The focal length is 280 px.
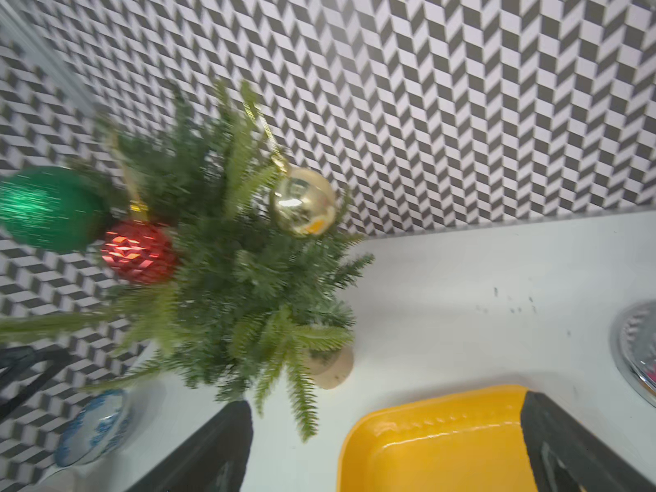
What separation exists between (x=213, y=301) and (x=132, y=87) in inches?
23.85

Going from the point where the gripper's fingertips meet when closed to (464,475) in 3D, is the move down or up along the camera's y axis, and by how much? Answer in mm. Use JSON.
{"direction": "down", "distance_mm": 189}

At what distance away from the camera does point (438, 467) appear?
0.302 m

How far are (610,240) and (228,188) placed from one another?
1.962ft

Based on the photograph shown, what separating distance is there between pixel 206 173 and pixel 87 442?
585mm

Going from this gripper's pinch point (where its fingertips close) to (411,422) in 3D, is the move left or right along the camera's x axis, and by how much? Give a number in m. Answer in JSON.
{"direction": "right", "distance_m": 0.095}

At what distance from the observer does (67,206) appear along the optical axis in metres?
0.224

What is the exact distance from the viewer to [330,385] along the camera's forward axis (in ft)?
1.397

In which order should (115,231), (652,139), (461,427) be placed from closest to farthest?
1. (115,231)
2. (461,427)
3. (652,139)

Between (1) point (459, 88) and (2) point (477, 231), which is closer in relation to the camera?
(1) point (459, 88)

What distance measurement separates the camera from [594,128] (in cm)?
37.2

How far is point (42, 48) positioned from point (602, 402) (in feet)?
3.644

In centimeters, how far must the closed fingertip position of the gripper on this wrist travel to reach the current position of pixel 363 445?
31.0

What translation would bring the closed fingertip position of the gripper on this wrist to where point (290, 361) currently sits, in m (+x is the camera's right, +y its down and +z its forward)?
(-0.047, 0.049, 0.172)

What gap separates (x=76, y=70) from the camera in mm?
675

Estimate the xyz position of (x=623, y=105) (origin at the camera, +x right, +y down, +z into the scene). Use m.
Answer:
(0.417, -0.187, 0.342)

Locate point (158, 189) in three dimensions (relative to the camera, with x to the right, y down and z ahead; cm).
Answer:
(-13.3, -4.2, 24.0)

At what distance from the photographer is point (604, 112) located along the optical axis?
35.6 centimetres

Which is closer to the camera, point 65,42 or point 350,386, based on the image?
point 350,386

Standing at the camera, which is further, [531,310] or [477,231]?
[477,231]

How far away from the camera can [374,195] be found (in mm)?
599

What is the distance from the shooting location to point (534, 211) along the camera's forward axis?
495mm

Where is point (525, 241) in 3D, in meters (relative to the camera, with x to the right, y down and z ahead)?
(0.378, -0.008, 0.483)

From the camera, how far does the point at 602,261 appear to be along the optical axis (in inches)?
15.58

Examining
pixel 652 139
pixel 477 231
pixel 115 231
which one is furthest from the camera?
pixel 477 231

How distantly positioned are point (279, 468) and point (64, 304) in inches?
22.81

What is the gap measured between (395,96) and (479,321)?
0.369 meters
